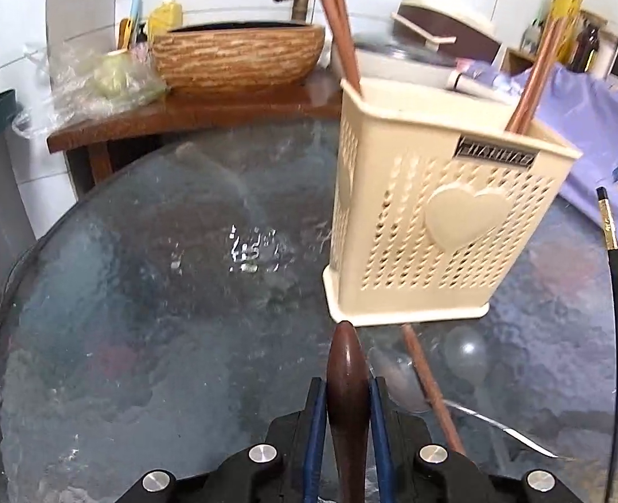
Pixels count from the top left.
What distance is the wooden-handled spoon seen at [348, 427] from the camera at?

106 mm.

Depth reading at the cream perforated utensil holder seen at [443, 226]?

192 mm.

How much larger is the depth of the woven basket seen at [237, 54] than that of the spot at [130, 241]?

255 mm.

